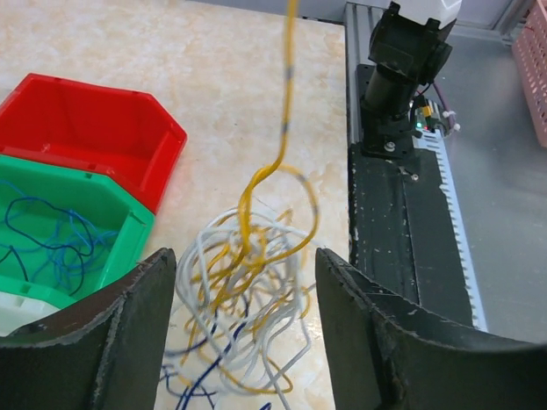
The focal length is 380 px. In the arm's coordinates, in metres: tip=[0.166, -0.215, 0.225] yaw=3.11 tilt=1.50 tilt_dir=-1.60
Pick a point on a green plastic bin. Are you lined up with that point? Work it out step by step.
Green plastic bin: at (78, 191)
Where the gripper would land if lowered vertically: (238, 382)
Error right in the image ≈ -0.151 m
Error up in the image ≈ 0.145 m
Image right, in the arm's axes = (cos(yaw), sin(yaw)) = (cos(3.11), sin(3.11)) = (-1.000, 0.032)
Image up, in the arm's axes = (-sin(yaw), cos(yaw)) = (-0.032, -1.000)
Move = error right × image right + error up × image up = -0.151 × (-1.000, 0.032) + 0.145 × (-0.032, -1.000) = (0.146, -0.150) m
Target = tip + move = (0.166, -0.215) + (0.146, -0.150) = (0.312, -0.365) m
Length of the move = √(0.146² + (-0.150)²) = 0.209 m
Lined up (within 0.02 m)? 0.209 ≥ 0.02, so no
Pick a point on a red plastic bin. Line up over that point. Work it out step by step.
Red plastic bin: at (68, 124)
Where the gripper would land if lowered vertically: (238, 382)
Error right in the image ≈ -0.207 m
Error up in the image ≈ 0.274 m
Image right, in the arm's axes = (cos(yaw), sin(yaw)) = (cos(3.11), sin(3.11)) = (-1.000, 0.032)
Image up, in the arm's axes = (-sin(yaw), cos(yaw)) = (-0.032, -1.000)
Move = error right × image right + error up × image up = -0.207 × (-1.000, 0.032) + 0.274 × (-0.032, -1.000) = (0.198, -0.281) m
Target = tip + move = (0.166, -0.215) + (0.198, -0.281) = (0.364, -0.496) m
Length of the move = √(0.198² + (-0.281)²) = 0.344 m
Lined up before moving (within 0.02 m)? 0.344 ≥ 0.02, so no
